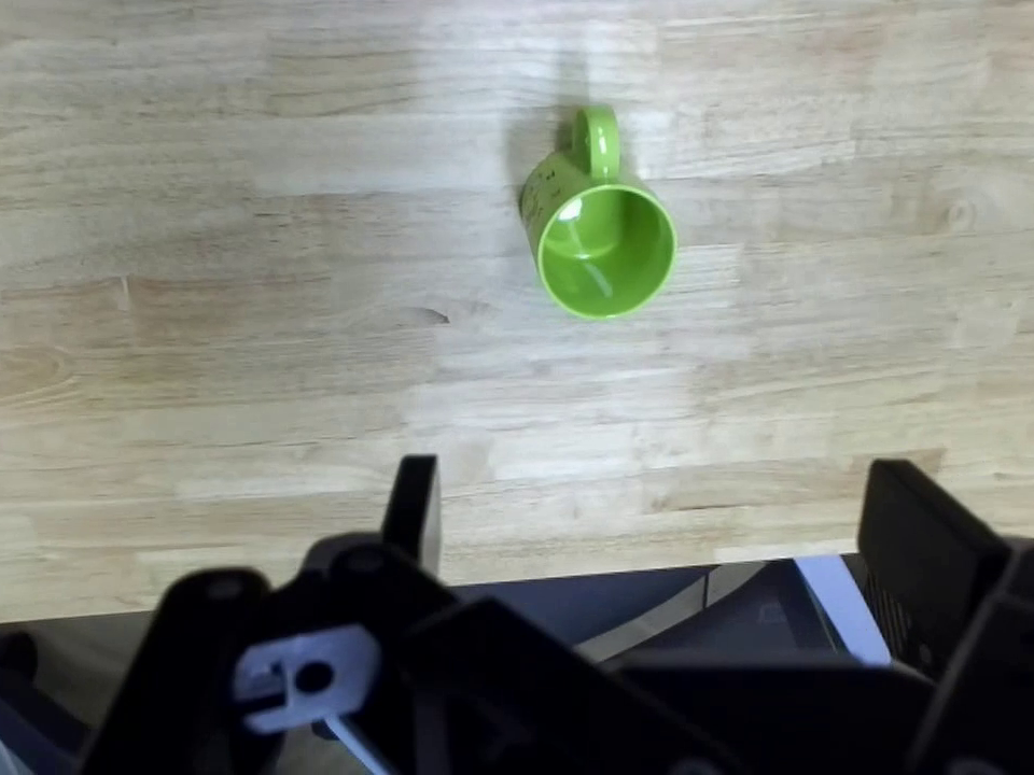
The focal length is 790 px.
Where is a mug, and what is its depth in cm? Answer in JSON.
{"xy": [605, 253], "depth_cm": 56.0}
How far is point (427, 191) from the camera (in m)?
0.54
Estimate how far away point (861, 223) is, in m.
0.58
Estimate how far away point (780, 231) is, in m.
0.58
